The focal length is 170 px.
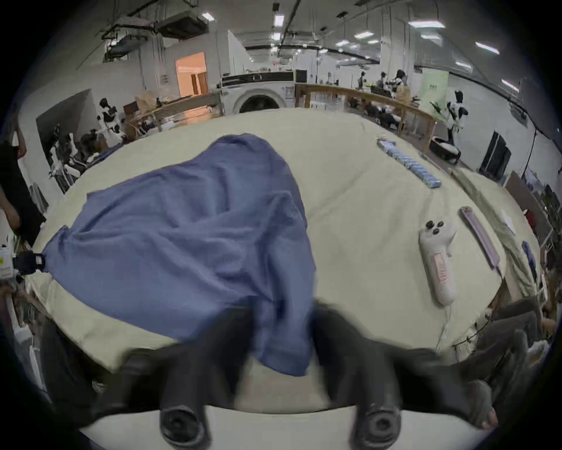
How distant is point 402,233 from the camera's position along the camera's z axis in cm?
20.4

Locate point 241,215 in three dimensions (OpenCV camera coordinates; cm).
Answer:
(-4.4, -1.1, 18.5)

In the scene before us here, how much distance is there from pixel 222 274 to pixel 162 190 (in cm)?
24.8

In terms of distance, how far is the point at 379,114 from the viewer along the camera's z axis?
2921mm

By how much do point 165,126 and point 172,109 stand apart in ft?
8.427

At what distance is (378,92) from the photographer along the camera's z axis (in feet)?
4.277

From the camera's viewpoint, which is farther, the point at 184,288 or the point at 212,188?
the point at 212,188

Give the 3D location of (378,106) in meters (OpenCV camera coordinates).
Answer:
(2.629, -3.197, 3.242)

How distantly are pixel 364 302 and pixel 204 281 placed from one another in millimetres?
155

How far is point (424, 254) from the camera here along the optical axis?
0.175m

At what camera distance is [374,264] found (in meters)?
0.176

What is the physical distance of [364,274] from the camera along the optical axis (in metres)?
0.168

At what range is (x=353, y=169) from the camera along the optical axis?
0.319 m

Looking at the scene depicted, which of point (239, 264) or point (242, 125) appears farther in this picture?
point (242, 125)

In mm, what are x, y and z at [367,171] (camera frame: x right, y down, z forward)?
(187, -115, 317)

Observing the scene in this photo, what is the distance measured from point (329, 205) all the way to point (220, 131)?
21.26 inches

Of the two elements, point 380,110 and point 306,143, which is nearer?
point 306,143

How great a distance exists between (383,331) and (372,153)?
1.417 feet

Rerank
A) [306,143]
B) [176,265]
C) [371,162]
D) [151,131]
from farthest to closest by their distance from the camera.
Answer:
[151,131]
[306,143]
[371,162]
[176,265]

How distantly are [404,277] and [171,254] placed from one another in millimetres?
258

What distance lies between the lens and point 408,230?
20.7cm

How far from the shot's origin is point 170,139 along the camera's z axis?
1.895ft

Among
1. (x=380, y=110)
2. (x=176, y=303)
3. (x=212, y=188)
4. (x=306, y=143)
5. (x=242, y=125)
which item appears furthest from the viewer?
(x=380, y=110)
